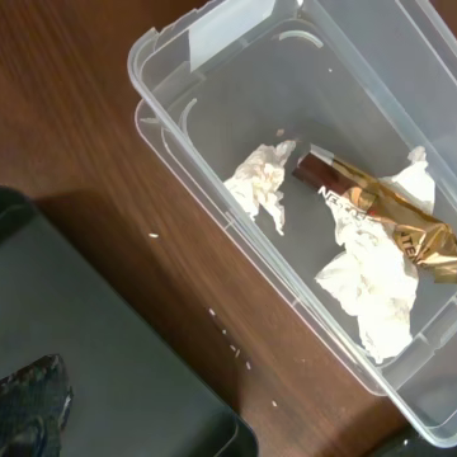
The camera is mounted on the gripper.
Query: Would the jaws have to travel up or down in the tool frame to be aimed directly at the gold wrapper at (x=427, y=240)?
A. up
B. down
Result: B
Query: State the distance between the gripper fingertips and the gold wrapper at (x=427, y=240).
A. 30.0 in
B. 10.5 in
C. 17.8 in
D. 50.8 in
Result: B
